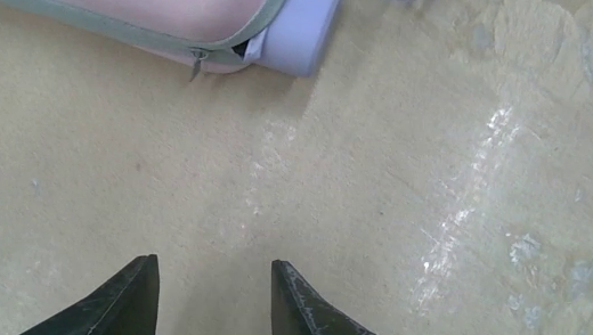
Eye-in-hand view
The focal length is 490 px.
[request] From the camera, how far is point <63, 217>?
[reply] About 0.192 m
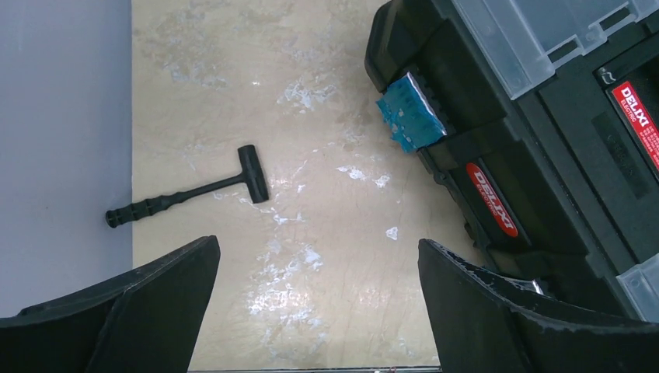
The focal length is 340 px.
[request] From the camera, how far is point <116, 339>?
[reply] About 0.077 m
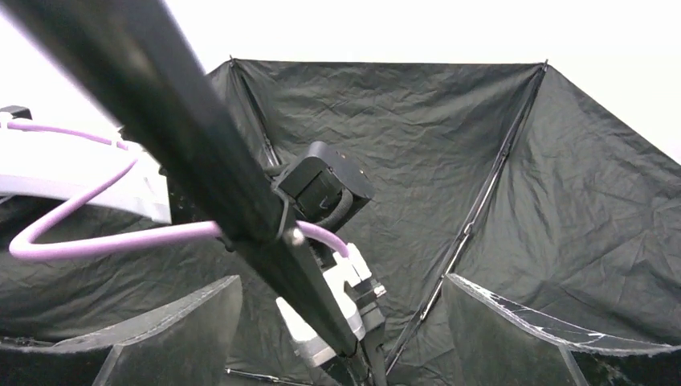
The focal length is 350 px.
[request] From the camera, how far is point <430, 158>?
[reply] About 0.569 m
